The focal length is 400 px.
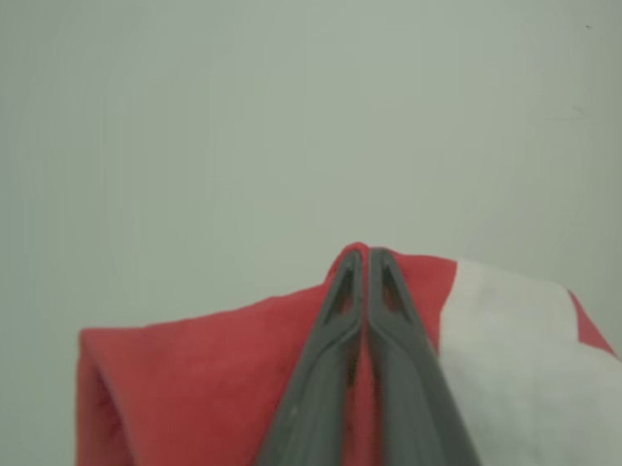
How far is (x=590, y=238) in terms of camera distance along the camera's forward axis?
21.19 inches

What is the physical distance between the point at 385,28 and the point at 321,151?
0.578 ft

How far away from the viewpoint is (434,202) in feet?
1.653

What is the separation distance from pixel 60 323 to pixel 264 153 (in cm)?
25.8

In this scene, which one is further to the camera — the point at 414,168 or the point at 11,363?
the point at 414,168

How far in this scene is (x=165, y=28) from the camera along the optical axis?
470mm

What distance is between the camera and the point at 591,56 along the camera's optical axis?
517 millimetres

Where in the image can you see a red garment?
(185,382)

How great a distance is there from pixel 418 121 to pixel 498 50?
15.0 cm

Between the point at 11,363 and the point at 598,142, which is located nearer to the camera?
the point at 11,363

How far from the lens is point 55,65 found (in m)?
0.454

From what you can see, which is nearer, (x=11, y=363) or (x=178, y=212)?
(x=11, y=363)

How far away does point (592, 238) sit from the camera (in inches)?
21.22

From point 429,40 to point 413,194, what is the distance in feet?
0.644

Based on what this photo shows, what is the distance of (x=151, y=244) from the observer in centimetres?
40.8

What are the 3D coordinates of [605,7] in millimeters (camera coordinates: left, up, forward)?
(-409, 317, 516)

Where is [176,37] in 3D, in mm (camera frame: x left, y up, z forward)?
(148, 218, 471)

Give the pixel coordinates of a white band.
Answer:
[540, 382]

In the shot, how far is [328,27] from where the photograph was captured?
19.25 inches
